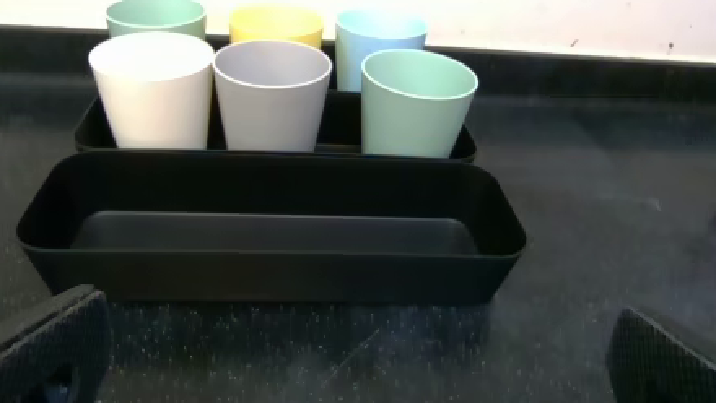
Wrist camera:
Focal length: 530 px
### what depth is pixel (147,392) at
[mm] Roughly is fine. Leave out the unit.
238

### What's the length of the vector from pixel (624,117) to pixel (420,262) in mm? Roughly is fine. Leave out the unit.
360

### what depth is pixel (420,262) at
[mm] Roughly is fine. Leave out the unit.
270

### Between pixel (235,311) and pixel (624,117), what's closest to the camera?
pixel (235,311)

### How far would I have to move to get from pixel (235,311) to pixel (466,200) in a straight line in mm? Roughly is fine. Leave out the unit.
158

